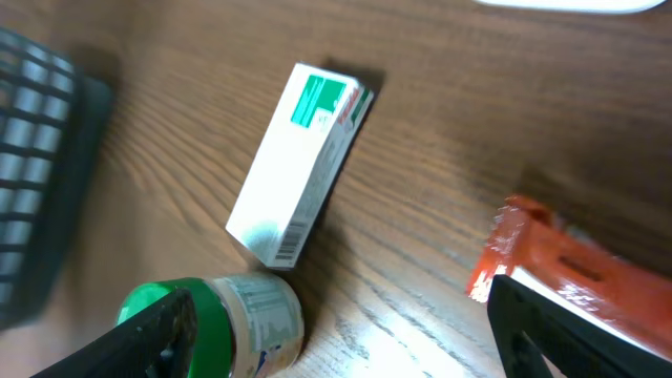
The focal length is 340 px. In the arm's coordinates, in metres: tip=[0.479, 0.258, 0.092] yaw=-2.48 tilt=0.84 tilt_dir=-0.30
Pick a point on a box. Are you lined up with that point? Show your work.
Box: pixel (326, 100)
Where the gripper would land, going straight down: (433, 292)
Error right in the picture ≈ -0.047 m
Error up in the picture ≈ 0.105 m
Picture right, in the arm's axes = (cos(yaw), sin(yaw)) = (cos(-2.48), sin(-2.48)) = (-0.789, -0.614)
Picture up, in the arm's axes = (-sin(yaw), cos(yaw)) = (0.614, -0.789)
Move = error right × picture right + error up × picture up = -0.047 × (-0.789, -0.614) + 0.105 × (0.614, -0.789) = (0.102, -0.054) m
New position = tip + move = (0.479, 0.258) + (0.102, -0.054) = (0.581, 0.204) m
Distance to move = √(0.102² + (-0.054)²) = 0.115 m
Lined up (within 0.02 m)? 0.115 ≥ 0.02, so no
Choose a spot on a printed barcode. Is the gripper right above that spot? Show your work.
Printed barcode: pixel (297, 227)
Where the gripper would land, going straight down: (433, 292)
Error right in the picture ≈ -0.074 m
Error up in the picture ≈ 0.035 m
Picture right, in the arm's axes = (cos(yaw), sin(yaw)) = (cos(-2.48), sin(-2.48)) = (-0.789, -0.614)
Picture up, in the arm's axes = (-sin(yaw), cos(yaw)) = (0.614, -0.789)
Move = error right × picture right + error up × picture up = -0.074 × (-0.789, -0.614) + 0.035 × (0.614, -0.789) = (0.080, 0.018) m
New position = tip + move = (0.479, 0.258) + (0.080, 0.018) = (0.559, 0.276) m
Distance to move = √(0.080² + 0.018²) = 0.082 m
Lined up (within 0.02 m)? 0.082 ≥ 0.02, so no
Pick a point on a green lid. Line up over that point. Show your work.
Green lid: pixel (211, 360)
Where the gripper would land, going straight down: (433, 292)
Error right in the picture ≈ -0.080 m
Error up in the picture ≈ -0.029 m
Picture right, in the arm's axes = (cos(yaw), sin(yaw)) = (cos(-2.48), sin(-2.48)) = (-0.789, -0.614)
Picture up, in the arm's axes = (-sin(yaw), cos(yaw)) = (0.614, -0.789)
Move = error right × picture right + error up × picture up = -0.080 × (-0.789, -0.614) + (-0.029) × (0.614, -0.789) = (0.045, 0.072) m
New position = tip + move = (0.479, 0.258) + (0.045, 0.072) = (0.524, 0.330) m
Distance to move = √(0.045² + 0.072²) = 0.085 m
Lined up before moving (within 0.02 m)? 0.085 ≥ 0.02, so no
